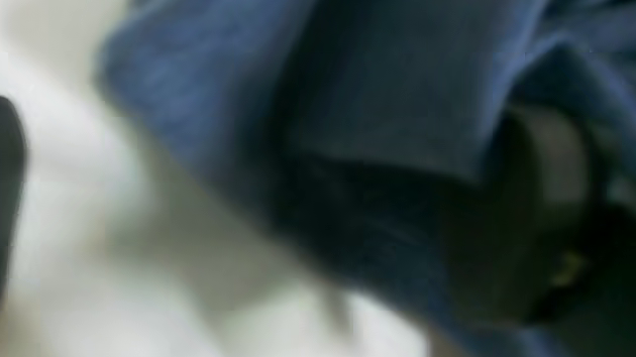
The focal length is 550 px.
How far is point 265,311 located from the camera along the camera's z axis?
139 mm

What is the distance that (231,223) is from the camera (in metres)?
0.14

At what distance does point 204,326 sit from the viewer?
13.4 centimetres

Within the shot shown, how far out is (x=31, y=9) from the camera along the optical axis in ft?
0.40

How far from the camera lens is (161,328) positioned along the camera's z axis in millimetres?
131

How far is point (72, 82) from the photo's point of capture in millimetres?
126

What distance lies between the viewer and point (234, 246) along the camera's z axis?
13.7 cm

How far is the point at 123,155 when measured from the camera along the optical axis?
5.11 inches

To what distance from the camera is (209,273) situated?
13.5cm

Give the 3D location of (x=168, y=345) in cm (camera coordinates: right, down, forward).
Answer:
(-3.7, 4.1, 13.1)
